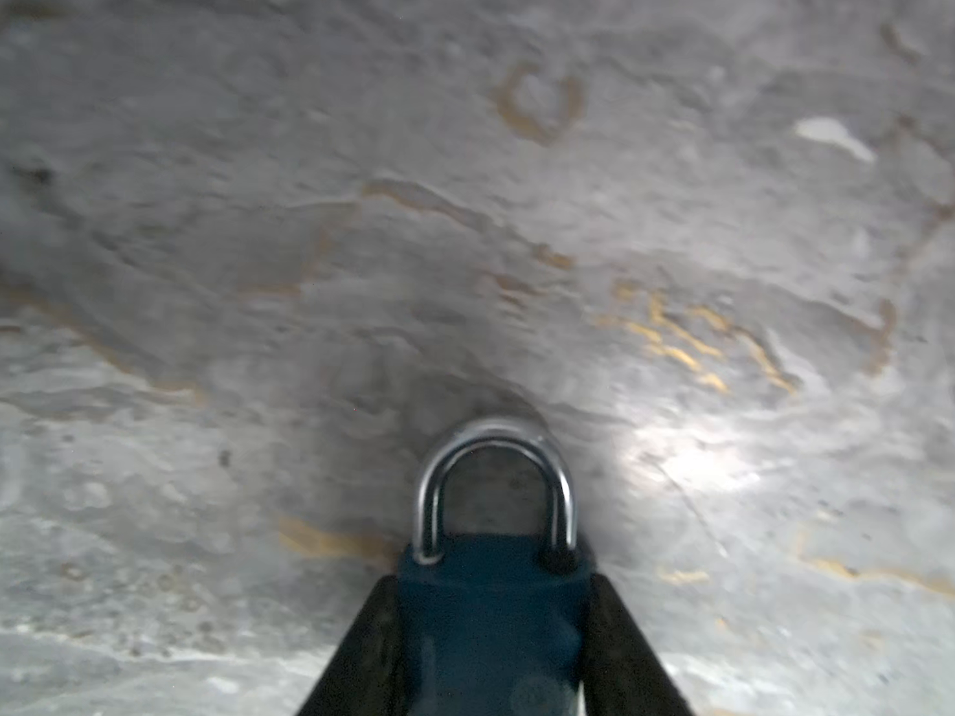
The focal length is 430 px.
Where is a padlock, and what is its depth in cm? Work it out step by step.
Pixel: (491, 593)
Opposite edges: (399, 567), (589, 588)
Size in pixels = sqrt((589 - 399)^2 + (588 - 567)^2) = 191 px
Physical size: about 3.7 cm
Distance = focal length * physical size / size in pixels = 430 * 3.7 / 191 = 8.3 cm
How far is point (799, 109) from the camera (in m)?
0.073
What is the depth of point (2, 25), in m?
0.073
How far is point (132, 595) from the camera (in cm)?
10.0
